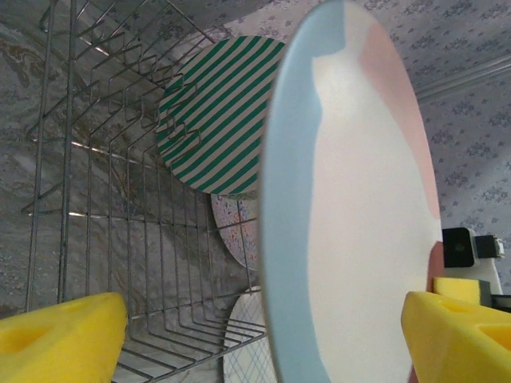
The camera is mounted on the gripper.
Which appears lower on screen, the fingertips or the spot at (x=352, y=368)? The spot at (x=352, y=368) is lower in the photo.
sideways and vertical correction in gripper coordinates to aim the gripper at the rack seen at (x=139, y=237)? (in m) It's 0.164 m left and 0.162 m down in the gripper's frame.
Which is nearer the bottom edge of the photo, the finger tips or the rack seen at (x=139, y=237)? The finger tips are closer to the bottom edge than the rack seen at (x=139, y=237).
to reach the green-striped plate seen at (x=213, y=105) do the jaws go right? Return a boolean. false
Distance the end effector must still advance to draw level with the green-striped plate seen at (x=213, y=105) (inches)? Around 16.3 in to go.
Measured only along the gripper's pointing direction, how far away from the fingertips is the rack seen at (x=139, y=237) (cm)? Estimated 27.8 cm.
